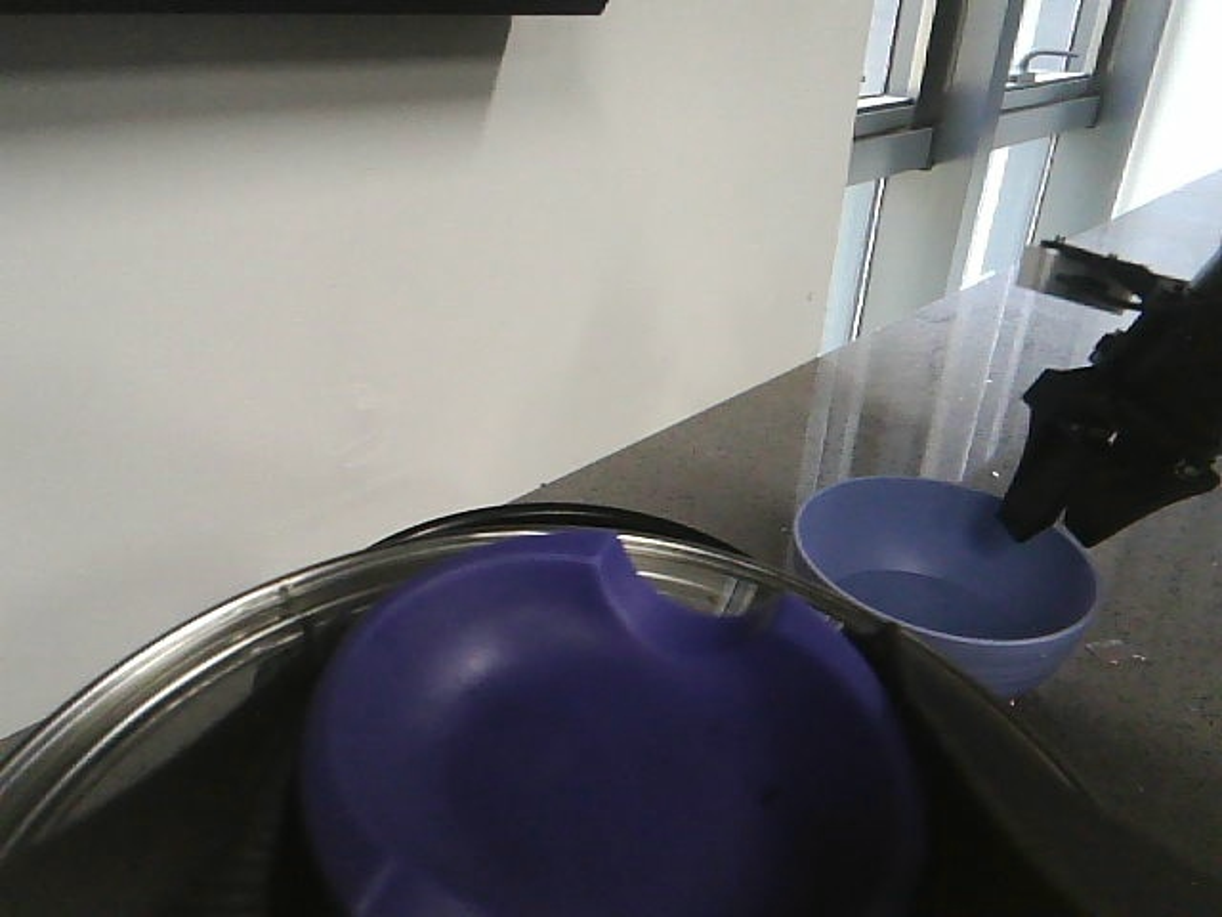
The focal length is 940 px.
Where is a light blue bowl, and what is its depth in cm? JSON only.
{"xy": [919, 549], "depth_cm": 54.9}
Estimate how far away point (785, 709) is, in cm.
9.1
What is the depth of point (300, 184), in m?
0.43
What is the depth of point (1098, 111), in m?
2.01
